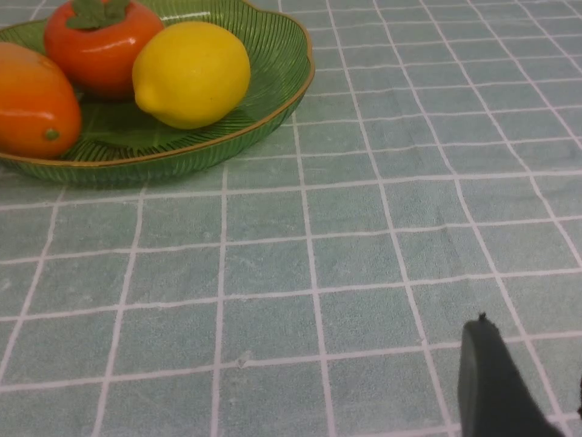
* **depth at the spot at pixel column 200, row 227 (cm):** 32.2
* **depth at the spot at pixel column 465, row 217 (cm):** 31.7
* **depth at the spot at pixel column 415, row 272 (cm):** 28.7
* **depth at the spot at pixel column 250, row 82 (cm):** 44.7
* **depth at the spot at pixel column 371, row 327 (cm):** 26.2
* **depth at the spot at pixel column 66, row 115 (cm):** 35.2
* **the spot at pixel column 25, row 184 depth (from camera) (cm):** 35.9
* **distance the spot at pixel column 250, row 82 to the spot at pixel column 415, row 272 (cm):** 23.3
